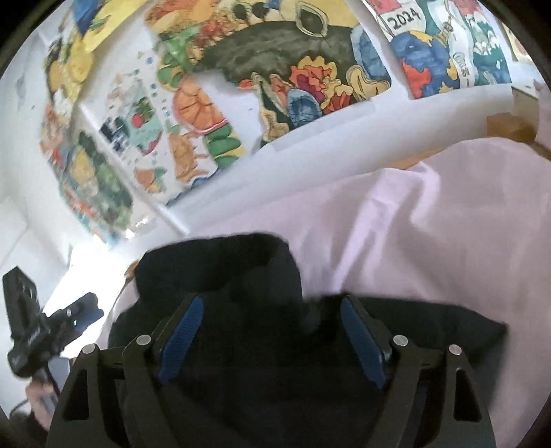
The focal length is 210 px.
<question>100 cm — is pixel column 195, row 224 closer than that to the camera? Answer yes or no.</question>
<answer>yes</answer>
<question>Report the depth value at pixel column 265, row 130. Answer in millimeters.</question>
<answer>approx. 297 mm</answer>
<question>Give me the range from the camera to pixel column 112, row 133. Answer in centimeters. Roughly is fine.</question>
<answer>approx. 32 cm</answer>
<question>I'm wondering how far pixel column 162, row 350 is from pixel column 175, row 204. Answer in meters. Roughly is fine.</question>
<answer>approx. 0.43 m</answer>
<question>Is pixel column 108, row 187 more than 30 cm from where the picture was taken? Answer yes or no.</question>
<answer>yes</answer>
